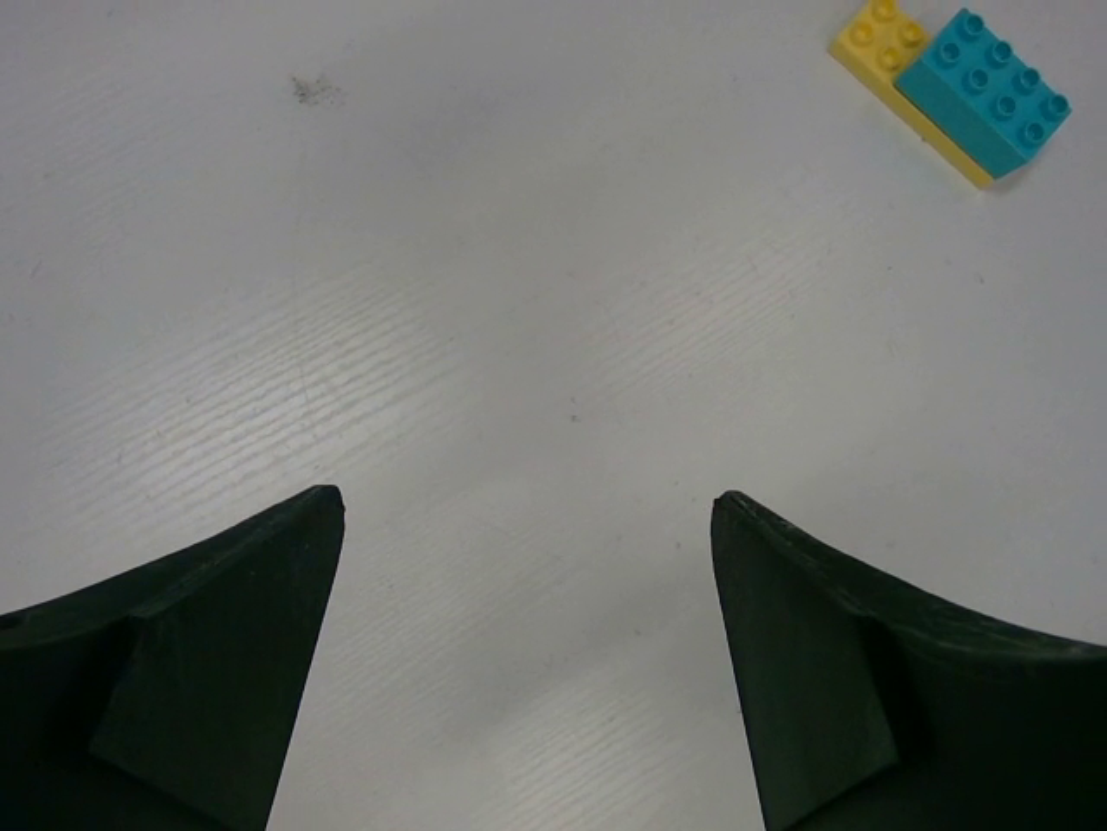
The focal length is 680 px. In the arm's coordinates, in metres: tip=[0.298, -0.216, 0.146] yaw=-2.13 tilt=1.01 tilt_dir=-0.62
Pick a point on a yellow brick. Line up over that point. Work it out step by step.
Yellow brick: at (883, 38)
Going straight down, the gripper lands at: (501, 507)
Error right in the picture ≈ 0.164 m
Error up in the picture ≈ 0.207 m
Picture right, in the arm's axes = (cos(yaw), sin(yaw)) = (cos(-2.13), sin(-2.13)) = (-0.531, -0.848)
Picture up, in the arm's axes = (-sin(yaw), cos(yaw)) = (0.848, -0.531)
Move = error right * picture right + error up * picture up = 0.164 * (-0.531, -0.848) + 0.207 * (0.848, -0.531) = (0.088, -0.249) m
New position = tip + move = (0.298, -0.216) + (0.088, -0.249) = (0.386, -0.465) m
Length of the move = sqrt(0.088^2 + (-0.249)^2) = 0.264 m
Already lined up (within 0.02 m)? 0.264 >= 0.02, so no
